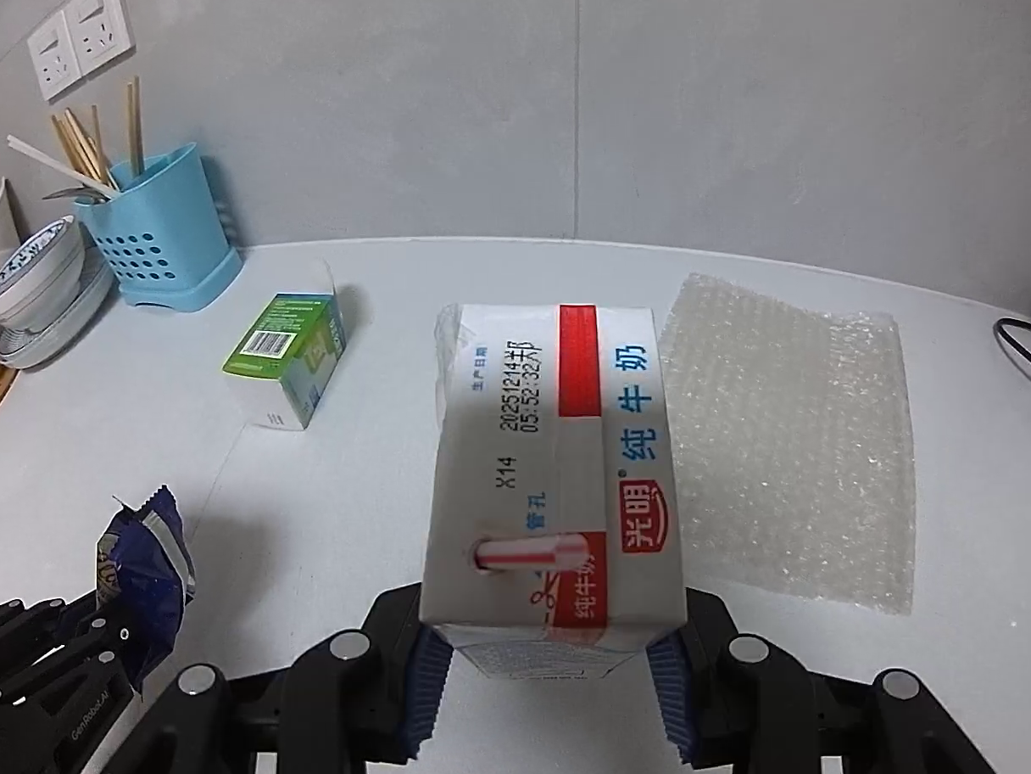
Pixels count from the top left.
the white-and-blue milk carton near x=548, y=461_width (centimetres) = 3.8
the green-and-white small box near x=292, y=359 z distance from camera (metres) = 0.267
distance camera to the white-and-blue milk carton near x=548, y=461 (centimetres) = 8.1
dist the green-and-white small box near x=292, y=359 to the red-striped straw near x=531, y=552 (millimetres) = 247
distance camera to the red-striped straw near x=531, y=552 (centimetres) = 7.3
